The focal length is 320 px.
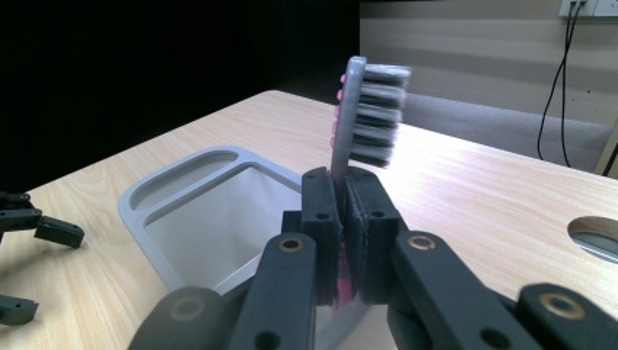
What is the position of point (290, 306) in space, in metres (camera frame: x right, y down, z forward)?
(-0.003, 0.022, 0.052)

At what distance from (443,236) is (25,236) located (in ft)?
1.451

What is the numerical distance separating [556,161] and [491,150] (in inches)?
49.55

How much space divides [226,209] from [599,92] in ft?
4.447

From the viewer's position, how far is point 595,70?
1.027 m

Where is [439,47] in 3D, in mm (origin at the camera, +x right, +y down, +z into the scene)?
(570, -553, 1372)

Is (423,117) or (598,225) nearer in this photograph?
(598,225)

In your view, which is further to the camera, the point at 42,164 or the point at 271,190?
the point at 42,164

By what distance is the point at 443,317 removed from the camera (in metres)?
0.049

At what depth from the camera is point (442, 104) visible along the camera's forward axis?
1.973 m

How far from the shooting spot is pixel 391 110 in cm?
9.8

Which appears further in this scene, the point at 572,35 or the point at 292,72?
the point at 292,72

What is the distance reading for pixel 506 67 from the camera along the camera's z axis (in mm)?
1218

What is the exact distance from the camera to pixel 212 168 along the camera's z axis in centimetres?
20.7

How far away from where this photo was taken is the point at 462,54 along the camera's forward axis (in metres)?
1.316

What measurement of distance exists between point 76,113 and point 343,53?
0.977 meters

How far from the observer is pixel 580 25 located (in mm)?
1001
